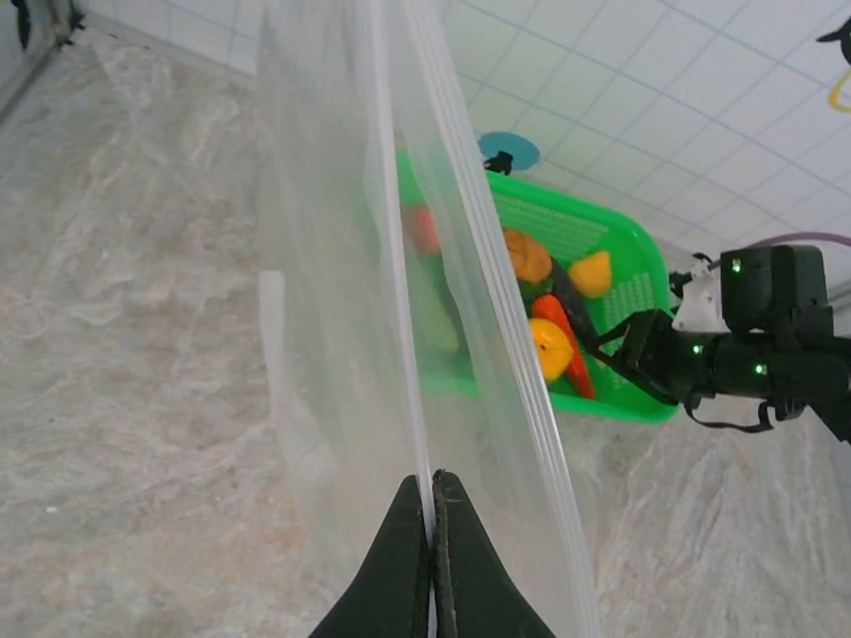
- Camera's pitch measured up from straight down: 32°
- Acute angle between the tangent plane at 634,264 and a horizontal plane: 76°
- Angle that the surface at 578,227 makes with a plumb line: 13°
